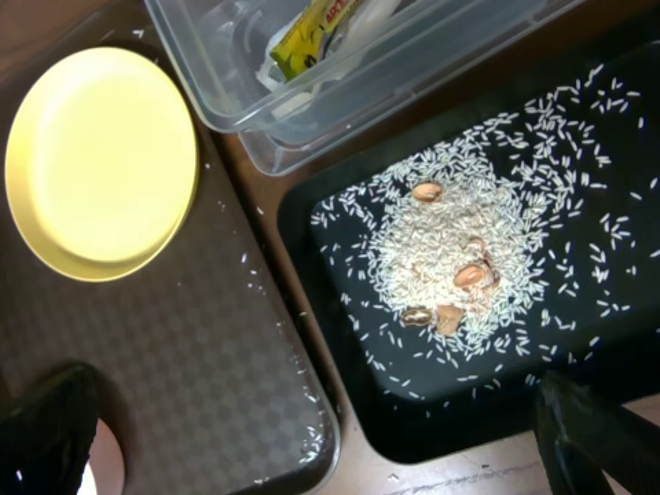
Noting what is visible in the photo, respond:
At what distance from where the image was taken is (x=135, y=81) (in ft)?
1.149

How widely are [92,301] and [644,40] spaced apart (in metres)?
0.432

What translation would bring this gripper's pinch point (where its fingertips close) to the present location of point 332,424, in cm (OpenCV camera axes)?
(0.6, 9.0, 22.1)

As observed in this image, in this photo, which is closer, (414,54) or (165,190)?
(414,54)

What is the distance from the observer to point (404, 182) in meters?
0.303

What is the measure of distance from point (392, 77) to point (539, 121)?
3.77 inches

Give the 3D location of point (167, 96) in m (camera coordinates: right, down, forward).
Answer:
(-0.127, -0.118, 0.341)

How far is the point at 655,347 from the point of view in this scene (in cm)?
26.9

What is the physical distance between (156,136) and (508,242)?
272mm

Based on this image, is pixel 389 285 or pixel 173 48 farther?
pixel 389 285

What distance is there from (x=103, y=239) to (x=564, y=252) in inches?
13.48

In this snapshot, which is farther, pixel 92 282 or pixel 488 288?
pixel 92 282

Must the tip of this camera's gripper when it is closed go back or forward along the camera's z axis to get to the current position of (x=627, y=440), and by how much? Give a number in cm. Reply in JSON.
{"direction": "back", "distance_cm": 2.4}

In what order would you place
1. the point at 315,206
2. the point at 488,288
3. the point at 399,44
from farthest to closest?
the point at 315,206 → the point at 488,288 → the point at 399,44

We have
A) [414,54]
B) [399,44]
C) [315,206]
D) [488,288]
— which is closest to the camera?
[399,44]

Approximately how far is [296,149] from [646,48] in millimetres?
222

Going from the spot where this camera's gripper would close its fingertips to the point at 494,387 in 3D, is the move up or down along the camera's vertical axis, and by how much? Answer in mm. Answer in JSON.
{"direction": "down", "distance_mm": 55}

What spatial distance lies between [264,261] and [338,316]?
0.068 metres

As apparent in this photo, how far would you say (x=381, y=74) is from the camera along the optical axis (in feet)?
0.917

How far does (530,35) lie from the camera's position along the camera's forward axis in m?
0.285

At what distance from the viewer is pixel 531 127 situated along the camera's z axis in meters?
0.284

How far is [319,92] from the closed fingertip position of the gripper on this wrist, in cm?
20.3

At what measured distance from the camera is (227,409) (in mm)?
338

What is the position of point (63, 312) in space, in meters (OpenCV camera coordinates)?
(-0.231, 0.057, 0.374)

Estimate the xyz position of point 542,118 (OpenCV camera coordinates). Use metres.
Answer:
(0.132, -0.080, 0.282)

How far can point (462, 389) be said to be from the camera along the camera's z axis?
0.973 ft

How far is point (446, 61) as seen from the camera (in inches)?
11.37
